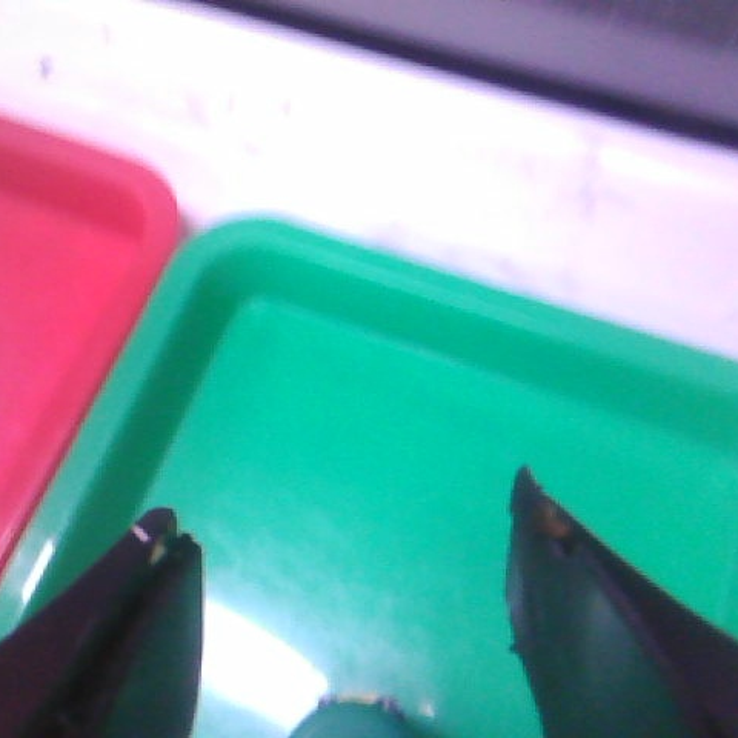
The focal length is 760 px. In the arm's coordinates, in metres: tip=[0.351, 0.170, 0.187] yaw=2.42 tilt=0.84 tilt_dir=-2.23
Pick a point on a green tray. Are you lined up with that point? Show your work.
Green tray: at (334, 406)
Where the gripper would land, going straight down: (388, 667)
Error right in the picture: about -0.017 m
Error up in the picture: about 0.098 m
Picture right, in the arm's axes = (cos(yaw), sin(yaw)) = (cos(2.42), sin(2.42)) = (-0.751, 0.661)
Picture up, in the arm's axes = (-sin(yaw), cos(yaw)) = (-0.661, -0.751)
Move = error right * picture right + error up * picture up = -0.017 * (-0.751, 0.661) + 0.098 * (-0.661, -0.751) = (-0.052, -0.085) m
New position = tip + move = (0.351, 0.170) + (-0.052, -0.085) = (0.299, 0.085) m
Length of the move = sqrt((-0.052)^2 + (-0.085)^2) = 0.100 m
Lined up (within 0.02 m)? 0.100 >= 0.02, so no
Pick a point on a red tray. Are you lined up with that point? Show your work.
Red tray: at (9, 246)
Where the gripper would land, going straight down: (388, 667)
Error right in the picture: about -0.166 m
Error up in the picture: about 0.183 m
Picture right, in the arm's axes = (cos(yaw), sin(yaw)) = (cos(2.42), sin(2.42)) = (-0.751, 0.661)
Picture up, in the arm's axes = (-sin(yaw), cos(yaw)) = (-0.661, -0.751)
Move = error right * picture right + error up * picture up = -0.166 * (-0.751, 0.661) + 0.183 * (-0.661, -0.751) = (0.004, -0.247) m
New position = tip + move = (0.351, 0.170) + (0.004, -0.247) = (0.355, -0.077) m
Length of the move = sqrt(0.004^2 + (-0.247)^2) = 0.247 m
Lined up (within 0.02 m)? 0.247 >= 0.02, so no
